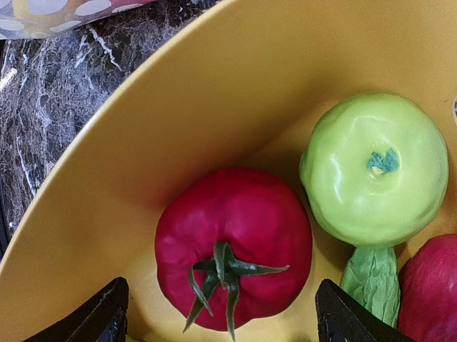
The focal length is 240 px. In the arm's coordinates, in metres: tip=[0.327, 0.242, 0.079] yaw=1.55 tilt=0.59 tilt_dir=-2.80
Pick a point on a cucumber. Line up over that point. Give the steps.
Cucumber: at (371, 281)
Spot straight below the gripper: (222, 295)
Gap right in the image ≈ 0.073 m
Gap up in the image ≈ -0.004 m
Image right, in the arm's axes = (cos(yaw), sin(yaw)) = (cos(1.55), sin(1.55)) = (0.021, 1.000)
Image up, in the arm's axes = (-sin(yaw), cos(yaw)) = (-1.000, 0.021)
Move = gap right × image right + gap up × image up = 0.073 × (0.021, 1.000) + (-0.004) × (-1.000, 0.021) = (0.006, 0.073) m
Goal = tip + move = (0.327, 0.242) + (0.006, 0.073) = (0.333, 0.315) m
Length of the move = √(0.006² + 0.073²) = 0.073 m
Lined up already (within 0.02 m)? 0.073 ≥ 0.02, so no
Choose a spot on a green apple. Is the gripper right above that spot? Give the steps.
Green apple: at (375, 167)
Spot straight below the gripper: (222, 295)
Gap right in the image ≈ 0.059 m
Gap up in the image ≈ 0.051 m
Image right, in the arm's axes = (cos(yaw), sin(yaw)) = (cos(1.55), sin(1.55)) = (0.021, 1.000)
Image up, in the arm's axes = (-sin(yaw), cos(yaw)) = (-1.000, 0.021)
Move = gap right × image right + gap up × image up = 0.059 × (0.021, 1.000) + 0.051 × (-1.000, 0.021) = (-0.050, 0.060) m
Goal = tip + move = (0.327, 0.242) + (-0.050, 0.060) = (0.277, 0.302) m
Length of the move = √((-0.050)² + 0.060²) = 0.078 m
Lined up (within 0.02 m)? 0.078 ≥ 0.02, so no
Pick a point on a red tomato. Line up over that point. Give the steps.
Red tomato: at (232, 239)
Spot straight below the gripper: (222, 295)
Gap right in the image ≈ 0.004 m
Gap up in the image ≈ 0.025 m
Image right, in the arm's axes = (cos(yaw), sin(yaw)) = (cos(1.55), sin(1.55)) = (0.021, 1.000)
Image up, in the arm's axes = (-sin(yaw), cos(yaw)) = (-1.000, 0.021)
Move = gap right × image right + gap up × image up = 0.004 × (0.021, 1.000) + 0.025 × (-1.000, 0.021) = (-0.025, 0.005) m
Goal = tip + move = (0.327, 0.242) + (-0.025, 0.005) = (0.302, 0.247) m
Length of the move = √((-0.025)² + 0.005²) = 0.025 m
Lined up already (within 0.02 m)? 0.025 ≥ 0.02, so no
